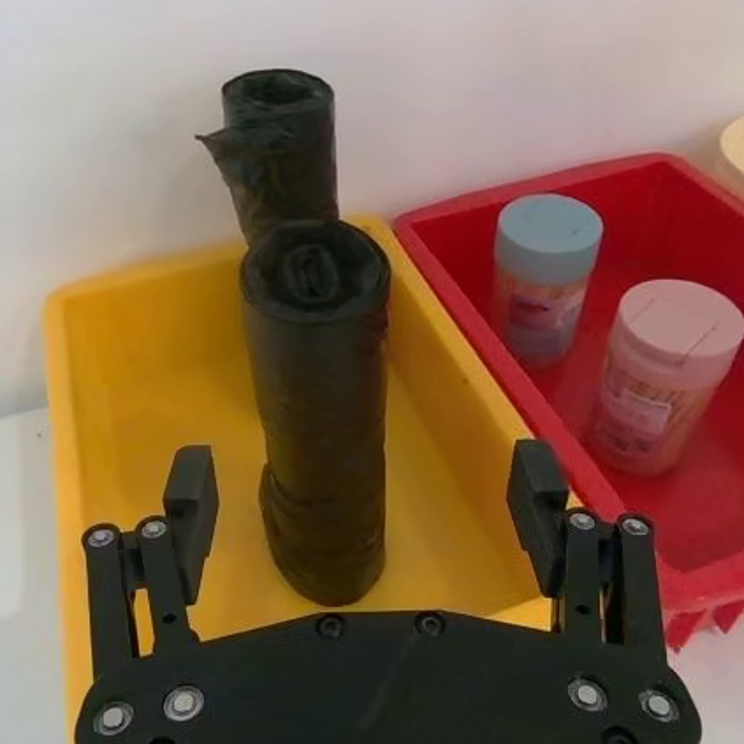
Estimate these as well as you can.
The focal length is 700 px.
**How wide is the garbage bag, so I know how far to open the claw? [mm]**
39 mm

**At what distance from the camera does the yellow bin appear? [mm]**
386 mm

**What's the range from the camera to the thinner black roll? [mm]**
263 mm

